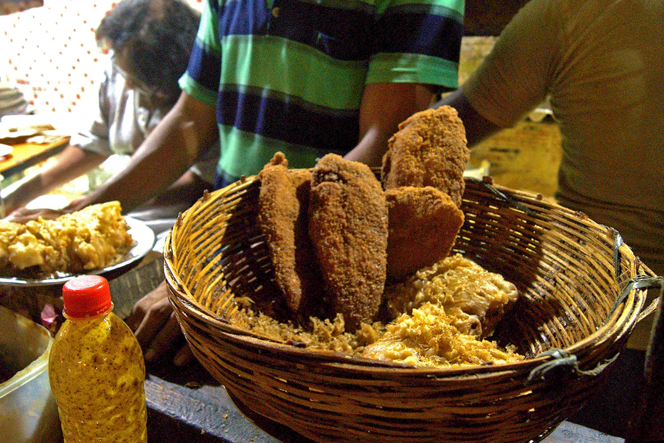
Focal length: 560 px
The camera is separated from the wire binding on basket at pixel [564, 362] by 12.6 in.
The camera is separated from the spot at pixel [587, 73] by 25.2 in.
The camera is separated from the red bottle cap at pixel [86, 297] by 14.4 in.
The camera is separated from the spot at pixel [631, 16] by 23.3 in.
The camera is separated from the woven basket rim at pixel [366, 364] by 12.8 in.
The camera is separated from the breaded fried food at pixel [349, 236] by 20.1 in.
